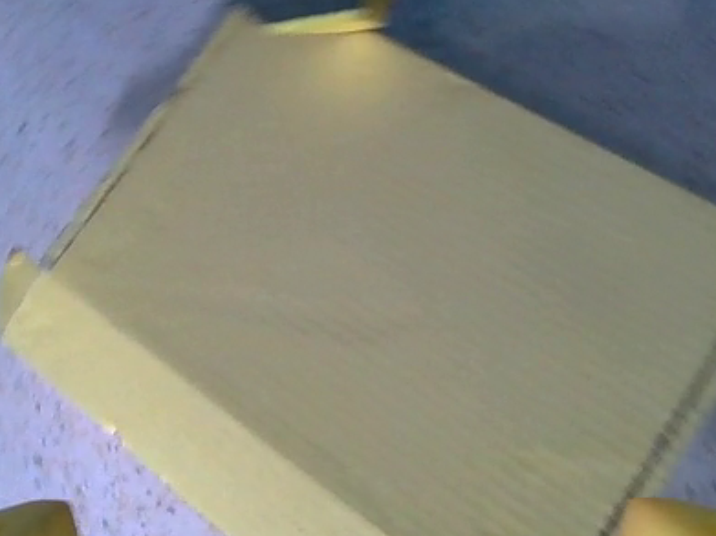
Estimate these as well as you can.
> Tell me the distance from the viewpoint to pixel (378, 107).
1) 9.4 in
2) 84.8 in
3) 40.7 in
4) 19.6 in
1) 9.4 in
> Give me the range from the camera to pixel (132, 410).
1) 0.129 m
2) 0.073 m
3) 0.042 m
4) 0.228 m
4) 0.228 m
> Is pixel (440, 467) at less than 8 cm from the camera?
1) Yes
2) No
2) No
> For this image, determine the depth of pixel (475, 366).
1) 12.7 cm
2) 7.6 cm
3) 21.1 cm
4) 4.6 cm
3) 21.1 cm
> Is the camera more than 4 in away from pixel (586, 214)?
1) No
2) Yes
2) Yes
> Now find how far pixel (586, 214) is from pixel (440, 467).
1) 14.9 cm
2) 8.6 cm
2) 8.6 cm
